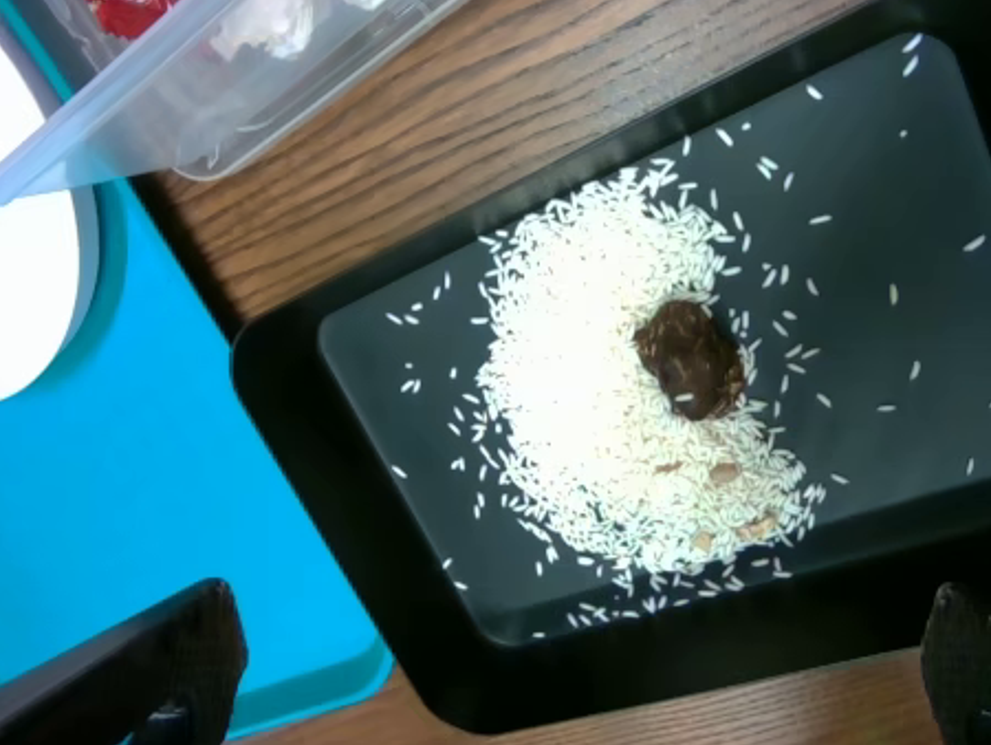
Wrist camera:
Please estimate how far the black tray near (934, 155) lies ahead of the gripper tips along its pointing axis.
[A] 151 millimetres
[B] 685 millimetres
[C] 322 millimetres
[A]
Does the black tray near (934, 155) sit on the left-hand side of the gripper in this picture?
[A] No
[B] Yes
[A]
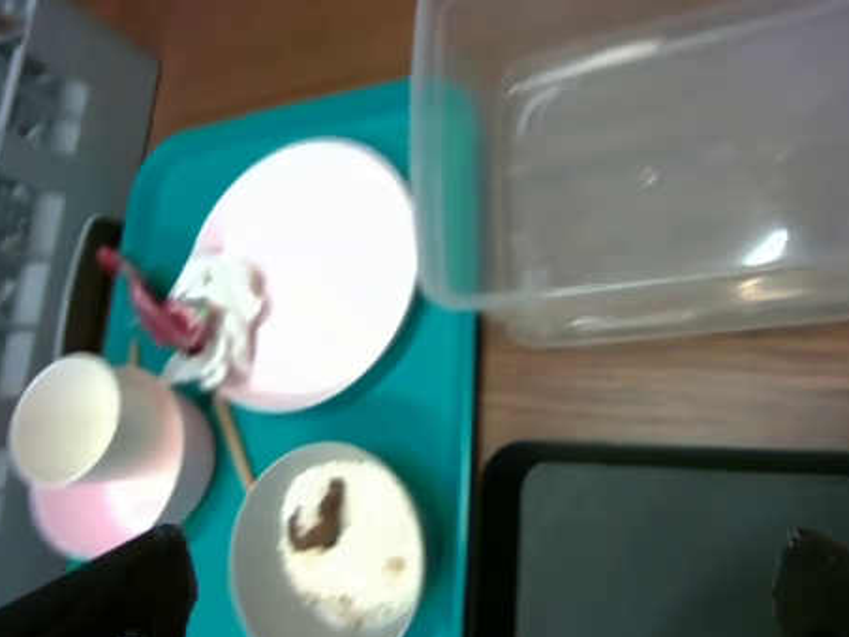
Please estimate how far the pink bowl near (92, 515) lies ahead of the gripper tips along its pointing axis.
[A] 377 millimetres
[B] 157 millimetres
[C] 243 millimetres
[C]
Does the white cup near (92, 419) sit on the left-hand side of the gripper in this picture?
[A] No
[B] Yes
[B]
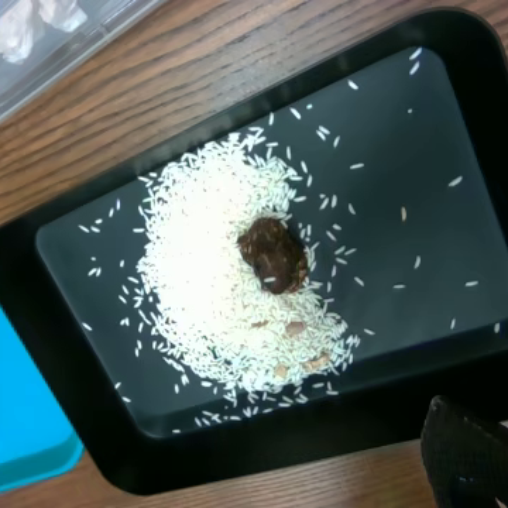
Please estimate how far the black tray near (474, 364) lies ahead of the gripper tips along its pointing axis.
[A] 582 millimetres
[B] 128 millimetres
[C] 273 millimetres
[D] 60 millimetres
[B]
Does the black tray near (474, 364) sit on the left-hand side of the gripper in this picture?
[A] No
[B] Yes
[A]
